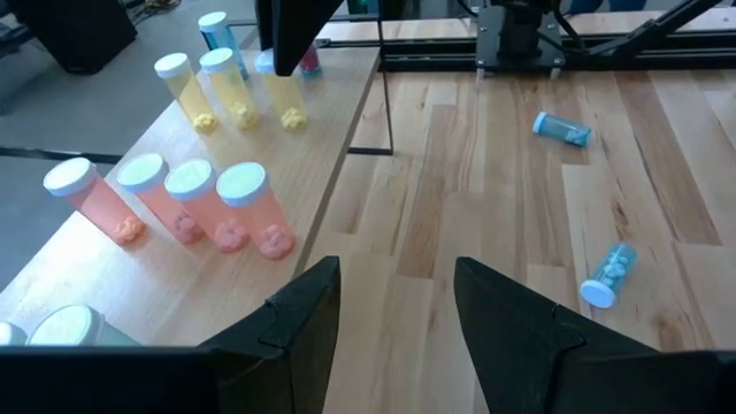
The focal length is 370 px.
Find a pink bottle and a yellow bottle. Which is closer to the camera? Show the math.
Pink bottle: pixel (75, 183), depth ≈ 21.3 cm
Yellow bottle: pixel (219, 59), depth ≈ 28.3 cm
Depths: 21.3 < 28.3
Closer: pink bottle
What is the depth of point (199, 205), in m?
0.203
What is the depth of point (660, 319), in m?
0.314
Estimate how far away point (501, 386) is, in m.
0.079
